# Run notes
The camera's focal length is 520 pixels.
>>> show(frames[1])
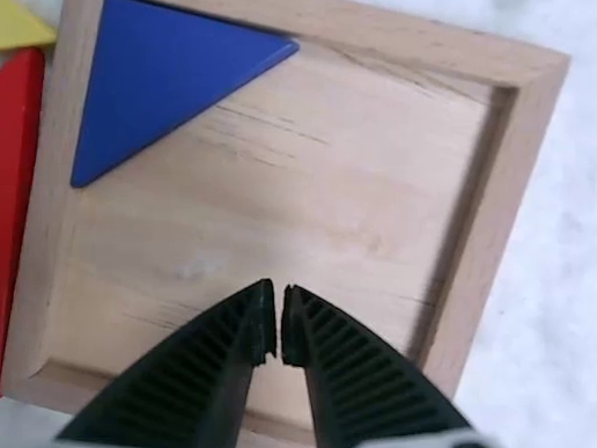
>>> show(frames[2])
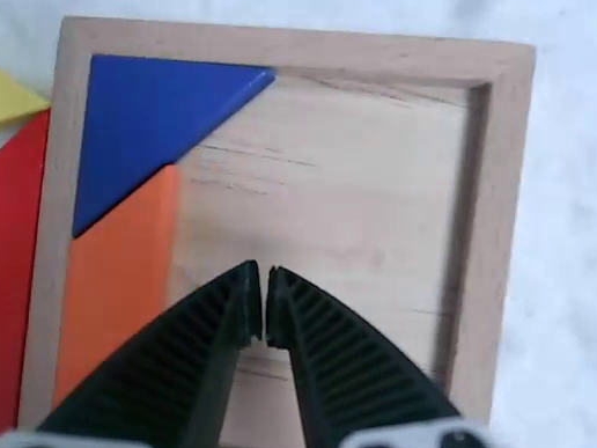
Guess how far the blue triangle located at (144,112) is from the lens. about 143 millimeters
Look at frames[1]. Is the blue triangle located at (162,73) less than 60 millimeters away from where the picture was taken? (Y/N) N
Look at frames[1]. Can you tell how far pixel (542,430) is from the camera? about 148 millimeters
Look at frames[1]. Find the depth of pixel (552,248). about 139 millimeters
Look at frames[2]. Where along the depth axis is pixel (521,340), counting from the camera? about 133 millimeters
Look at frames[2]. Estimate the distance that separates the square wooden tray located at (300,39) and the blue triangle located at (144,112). about 47 millimeters
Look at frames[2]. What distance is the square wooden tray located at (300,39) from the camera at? about 141 millimeters
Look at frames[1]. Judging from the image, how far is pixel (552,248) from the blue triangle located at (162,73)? about 111 millimeters
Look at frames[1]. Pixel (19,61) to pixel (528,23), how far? about 126 millimeters
